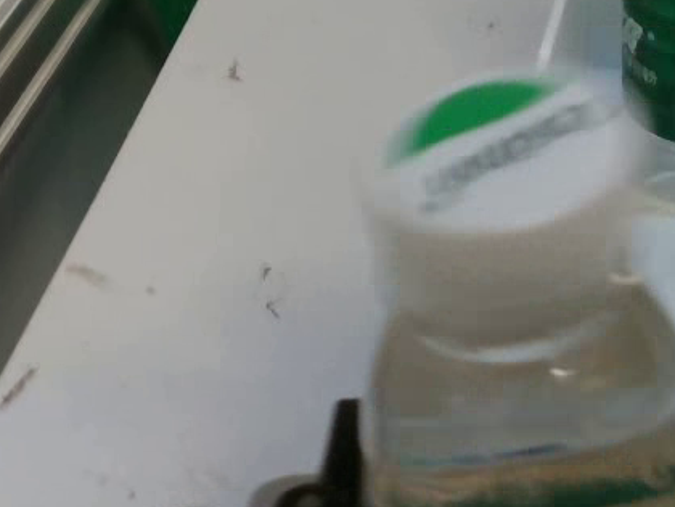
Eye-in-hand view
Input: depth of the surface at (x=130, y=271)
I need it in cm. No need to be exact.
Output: 39 cm
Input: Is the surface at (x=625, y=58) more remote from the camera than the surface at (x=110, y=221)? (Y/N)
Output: N
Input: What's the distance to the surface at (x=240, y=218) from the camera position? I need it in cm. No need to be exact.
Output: 40 cm
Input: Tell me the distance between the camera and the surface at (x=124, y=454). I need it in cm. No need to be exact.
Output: 34 cm
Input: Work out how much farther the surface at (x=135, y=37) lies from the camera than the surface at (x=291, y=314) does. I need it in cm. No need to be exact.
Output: 51 cm
